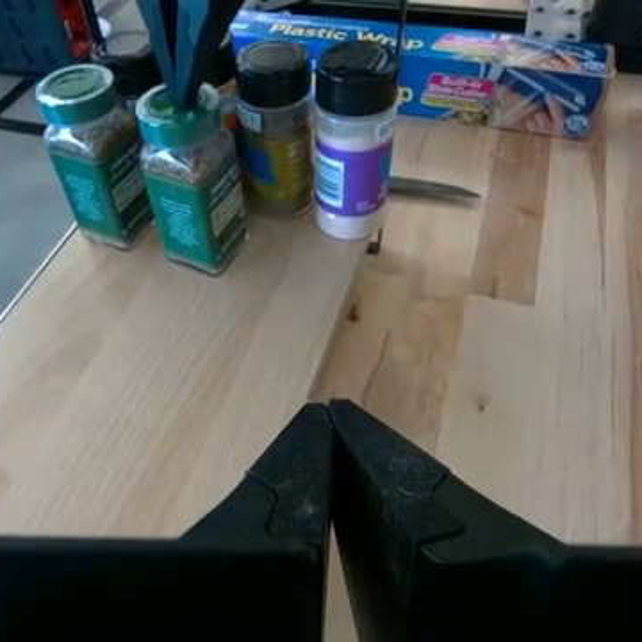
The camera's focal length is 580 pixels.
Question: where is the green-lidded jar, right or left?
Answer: left

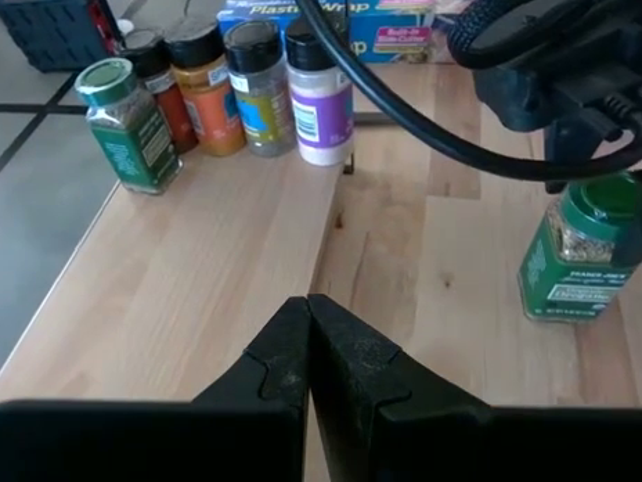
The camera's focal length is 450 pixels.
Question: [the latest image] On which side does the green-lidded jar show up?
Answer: left

